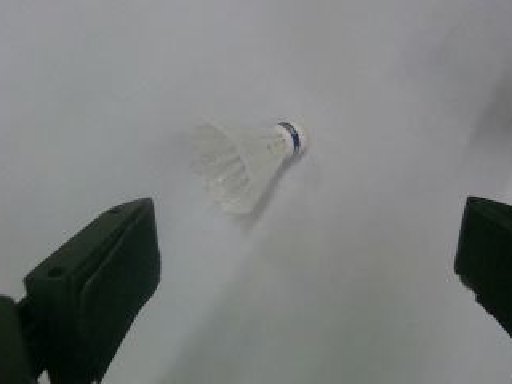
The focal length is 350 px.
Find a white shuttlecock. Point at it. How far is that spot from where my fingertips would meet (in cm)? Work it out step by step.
Where the fingertips would meet: at (302, 215), depth ~ 11.4 cm
White shuttlecock: at (232, 168), depth ~ 25.2 cm
Ahead = object depth - fingertip depth = 25.2 - 11.4 = 13.8 cm
Right of the fingertips ~ -3.8 cm
Down from the fingertips ~ -2.4 cm
Total distance = sqrt(ahead**2 + right**2 + down**2) = sqrt(13.8**2 + (-3.8)**2 + (-2.4)**2) = 14.5 cm
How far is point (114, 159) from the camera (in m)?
0.237
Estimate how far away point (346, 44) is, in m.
0.313
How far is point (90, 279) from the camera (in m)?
0.064
